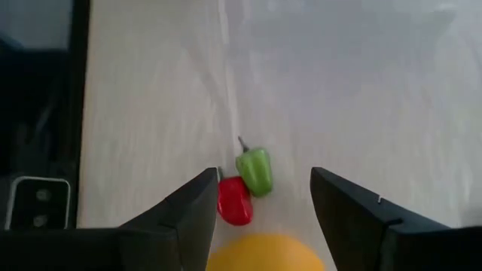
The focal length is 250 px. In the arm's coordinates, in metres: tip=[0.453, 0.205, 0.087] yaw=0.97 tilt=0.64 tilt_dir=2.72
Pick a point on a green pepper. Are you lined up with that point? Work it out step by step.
Green pepper: pixel (256, 169)
Where the gripper would land, going straight down: (273, 188)
Gap right in the image ≈ -0.011 m
Gap up in the image ≈ 0.012 m
Image right, in the arm's axes = (cos(yaw), sin(yaw)) = (cos(0.97), sin(0.97)) = (0.565, 0.825)
Image up, in the arm's axes = (-sin(yaw), cos(yaw)) = (-0.825, 0.565)
Move = gap right * image right + gap up * image up = -0.011 * (0.565, 0.825) + 0.012 * (-0.825, 0.565) = (-0.016, -0.002) m
Goal = tip + move = (0.453, 0.205) + (-0.016, -0.002) = (0.437, 0.203) m
Length of the move = sqrt((-0.016)^2 + (-0.002)^2) = 0.016 m
Lined up (within 0.02 m)? 0.016 < 0.02, so yes
